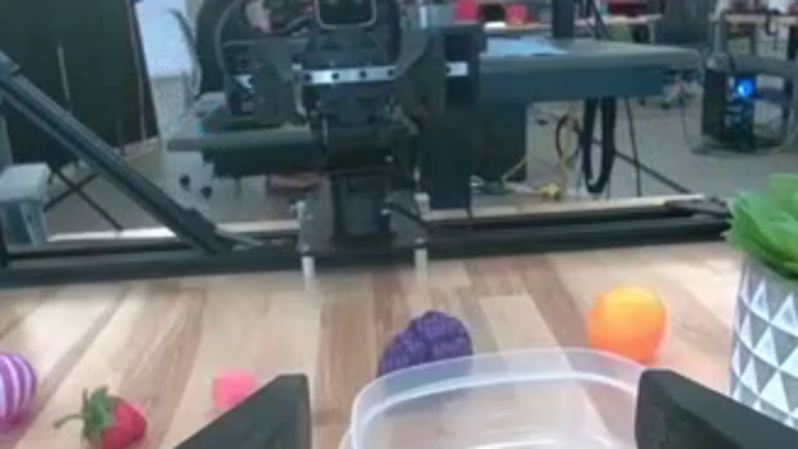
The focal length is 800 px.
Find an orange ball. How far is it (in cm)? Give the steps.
Pixel: (628, 320)
Edge pixels: (593, 310), (665, 333)
Apparent size = √((665 − 593)² + (333 − 310)²) = 76 px
Real size ≈ 5.0 cm
Depth = focal length × real size ÷ apparent size = 800 × 5.0 ÷ 76 = 52.6 cm
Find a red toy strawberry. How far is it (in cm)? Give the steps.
Pixel: (113, 420)
Edge pixels: (83, 407), (140, 441)
Apparent size = √((140 − 83)² + (441 − 407)²) = 66 px
Real size ≈ 3.8 cm
Depth = focal length × real size ÷ apparent size = 800 × 3.8 ÷ 66 = 46.1 cm
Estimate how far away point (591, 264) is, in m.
0.739
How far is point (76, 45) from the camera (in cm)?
444.8
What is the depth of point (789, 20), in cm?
480.7
